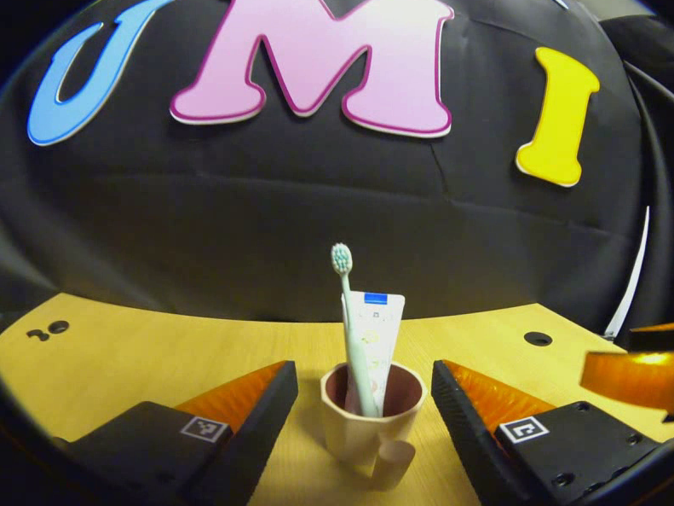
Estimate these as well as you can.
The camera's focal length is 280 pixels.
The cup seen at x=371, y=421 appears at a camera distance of 5.8 in.
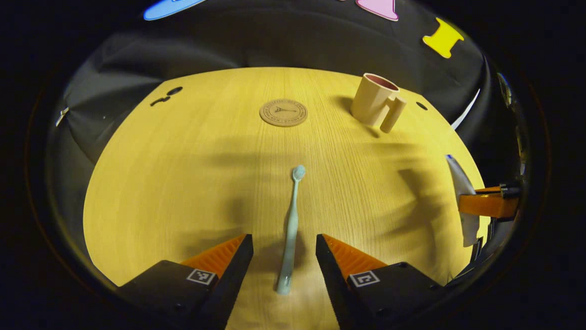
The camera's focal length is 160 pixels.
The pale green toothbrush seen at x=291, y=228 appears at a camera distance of 6.4 in.
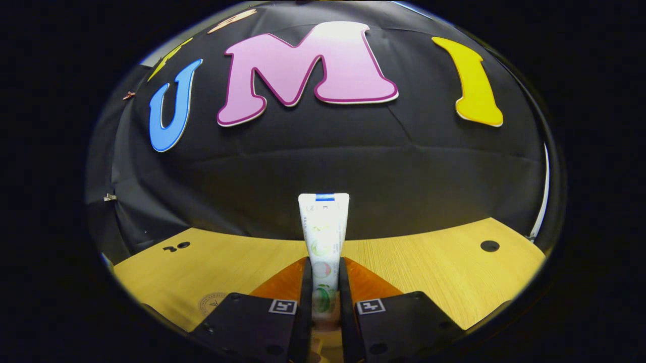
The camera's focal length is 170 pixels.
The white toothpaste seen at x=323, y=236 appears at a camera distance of 4.5 in.
